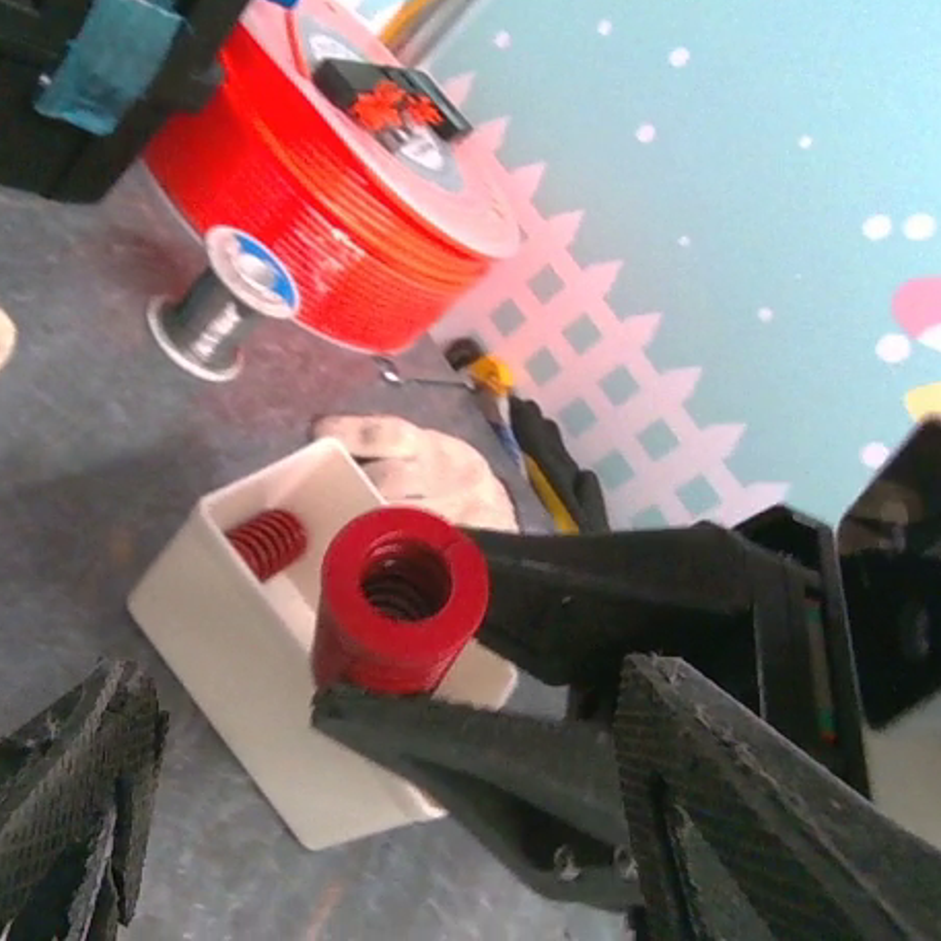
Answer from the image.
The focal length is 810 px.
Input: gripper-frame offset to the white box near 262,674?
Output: 5.2cm to the left, 13.6cm down and 16.8cm forward.
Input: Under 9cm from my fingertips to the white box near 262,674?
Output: No.
